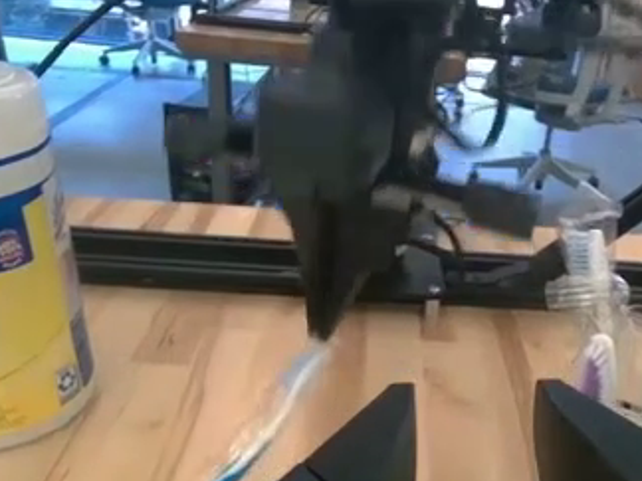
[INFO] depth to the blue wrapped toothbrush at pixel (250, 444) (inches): 16
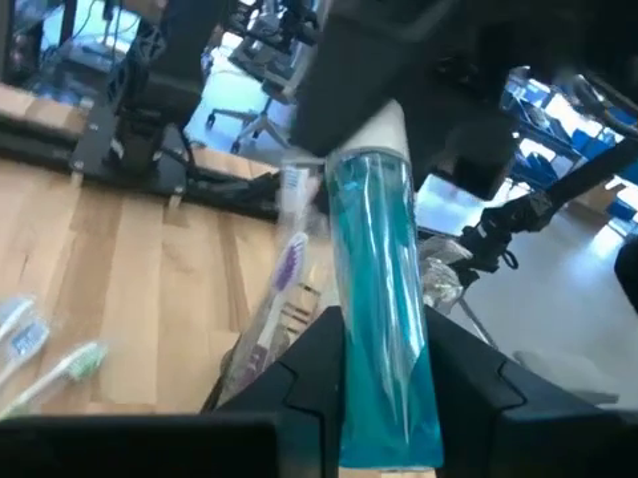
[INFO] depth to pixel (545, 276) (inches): 132
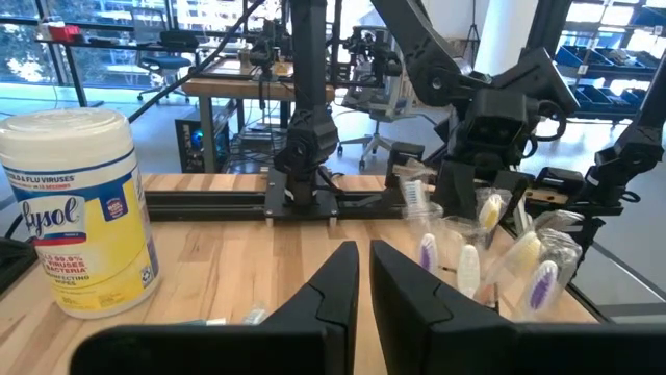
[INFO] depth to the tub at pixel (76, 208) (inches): 12
